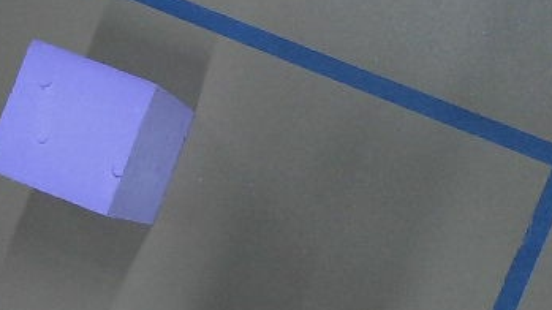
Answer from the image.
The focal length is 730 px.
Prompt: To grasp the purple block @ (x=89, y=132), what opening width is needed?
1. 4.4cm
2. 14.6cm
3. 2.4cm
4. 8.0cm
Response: 4

